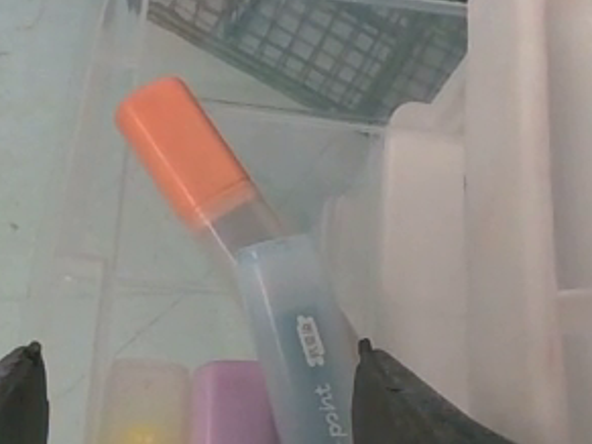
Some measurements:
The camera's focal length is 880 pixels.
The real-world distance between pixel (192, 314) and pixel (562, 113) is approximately 212 millimetres.
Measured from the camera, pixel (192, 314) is 388 millimetres away.
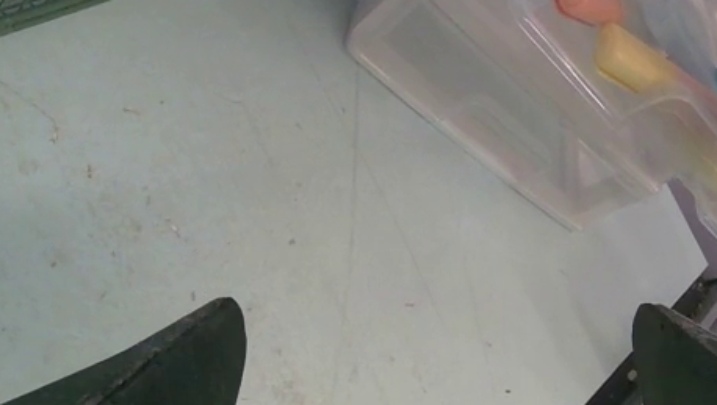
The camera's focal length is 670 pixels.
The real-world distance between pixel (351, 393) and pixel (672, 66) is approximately 212 millimetres.
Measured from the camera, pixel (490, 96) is 419 millimetres away.
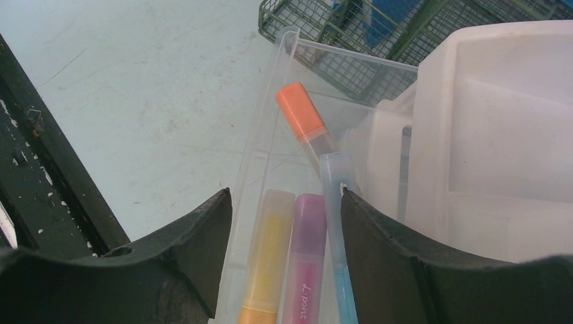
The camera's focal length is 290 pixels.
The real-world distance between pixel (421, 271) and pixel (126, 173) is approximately 348 millimetres.
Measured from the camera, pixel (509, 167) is 178 millimetres away.
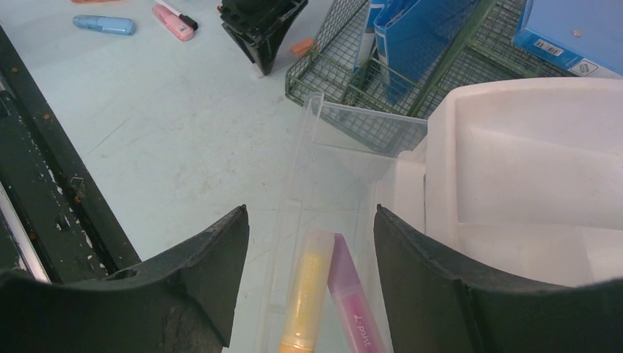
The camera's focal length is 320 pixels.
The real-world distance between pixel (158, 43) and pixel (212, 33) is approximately 85 millimetres.
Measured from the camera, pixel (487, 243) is 176 millimetres away.
